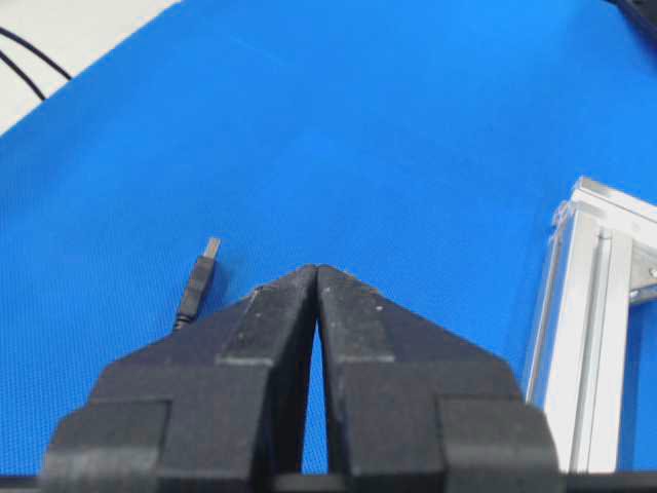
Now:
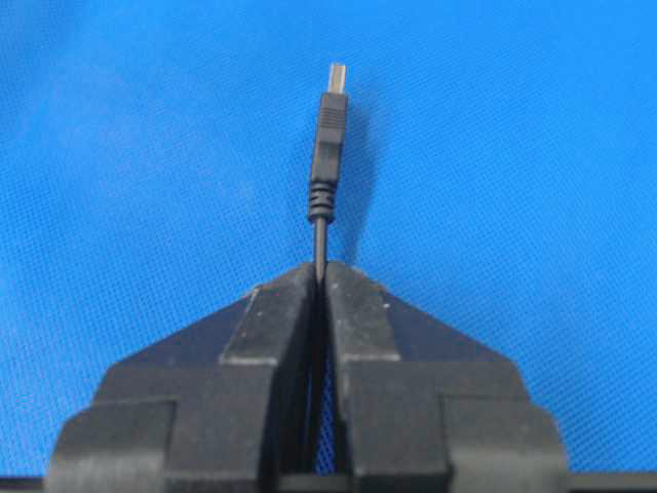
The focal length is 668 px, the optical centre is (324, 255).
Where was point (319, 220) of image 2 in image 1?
hidden
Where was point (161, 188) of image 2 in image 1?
[88, 313]
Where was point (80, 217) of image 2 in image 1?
[23, 321]
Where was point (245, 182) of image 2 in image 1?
[149, 321]
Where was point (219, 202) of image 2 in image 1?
[126, 331]
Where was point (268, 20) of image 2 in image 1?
[194, 212]
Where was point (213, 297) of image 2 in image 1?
hidden
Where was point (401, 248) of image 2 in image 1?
hidden
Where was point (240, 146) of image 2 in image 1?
[152, 295]
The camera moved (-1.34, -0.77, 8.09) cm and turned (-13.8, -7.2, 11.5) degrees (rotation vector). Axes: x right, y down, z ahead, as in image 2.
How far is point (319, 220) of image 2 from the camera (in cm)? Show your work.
Match in image 1: hidden, so can't triangulate
Depth ≈ 16.2 cm
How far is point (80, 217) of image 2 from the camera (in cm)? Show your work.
Match in image 1: (23, 321)
Lens distortion: small
With the camera's turn undone = (23, 321) rotated by (13.8, 7.2, -11.5) degrees = (122, 209)
Disparity in x = 122 - 80 = 42 px
Pixels from centre = 122 - 324 = -202 px
Depth = (focal length × move right - pixels from centre × move ahead) / disparity = (668 × (-1.34) - (-202) × 8.09) / 42 = (-895.12 - (-1634.18)) / 42 = 739.06 / 42 = 17.6 cm
